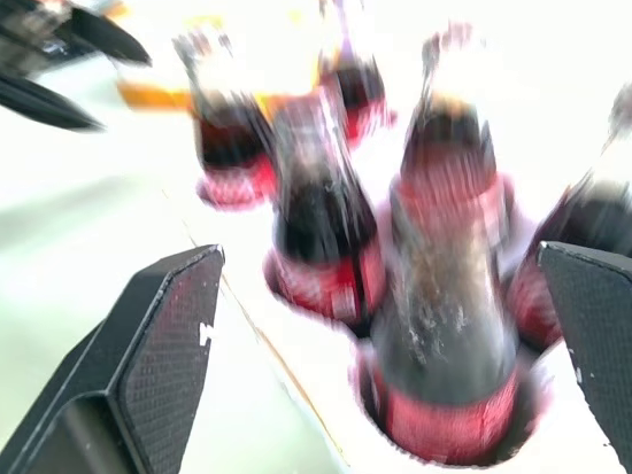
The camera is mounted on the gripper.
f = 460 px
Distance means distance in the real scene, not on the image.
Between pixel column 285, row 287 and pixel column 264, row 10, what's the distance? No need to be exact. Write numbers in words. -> Thirty-nine centimetres
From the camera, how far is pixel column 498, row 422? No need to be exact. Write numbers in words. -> Fourteen centimetres
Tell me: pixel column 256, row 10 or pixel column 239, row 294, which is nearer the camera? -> Pixel column 239, row 294
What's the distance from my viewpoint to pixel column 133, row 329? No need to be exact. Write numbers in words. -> Six centimetres
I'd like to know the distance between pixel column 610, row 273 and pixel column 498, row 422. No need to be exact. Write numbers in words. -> Eight centimetres
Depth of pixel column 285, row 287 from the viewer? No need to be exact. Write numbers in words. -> Twenty-one centimetres
